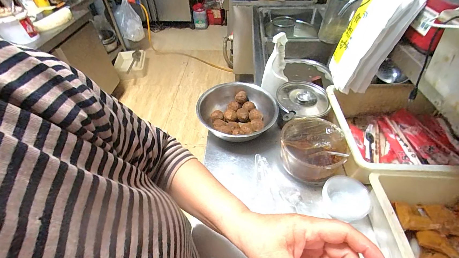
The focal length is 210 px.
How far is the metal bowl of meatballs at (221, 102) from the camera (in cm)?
73.1
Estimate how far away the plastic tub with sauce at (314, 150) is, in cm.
60.6
